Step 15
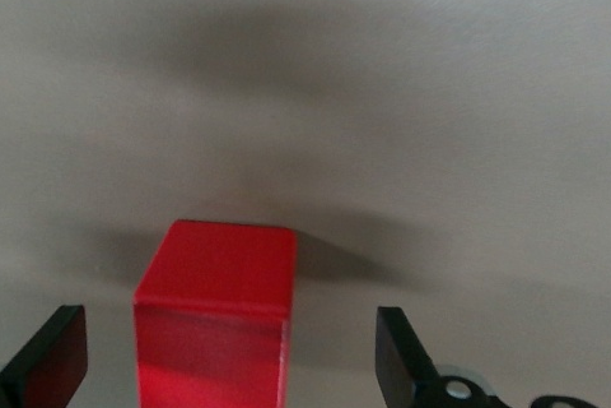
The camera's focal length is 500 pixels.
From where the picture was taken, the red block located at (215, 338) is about 0.16 m away.
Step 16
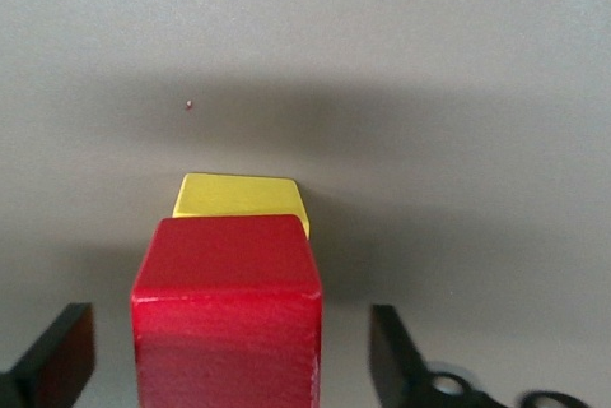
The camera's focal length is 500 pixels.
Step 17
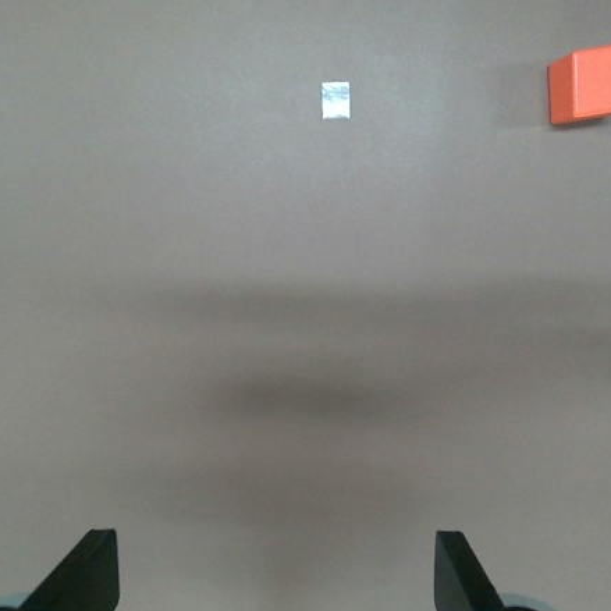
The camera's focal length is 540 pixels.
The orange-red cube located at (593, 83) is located 0.43 m from the end effector's fingertips.
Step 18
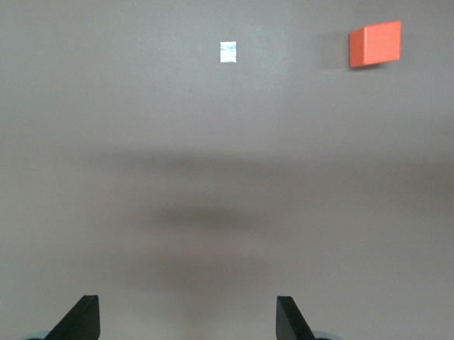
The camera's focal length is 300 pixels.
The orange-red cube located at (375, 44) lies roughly 0.44 m from the fingertips.
